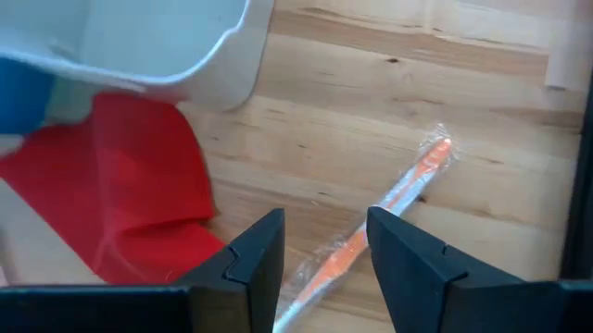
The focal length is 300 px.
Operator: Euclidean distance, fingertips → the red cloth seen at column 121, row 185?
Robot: 12.9 cm
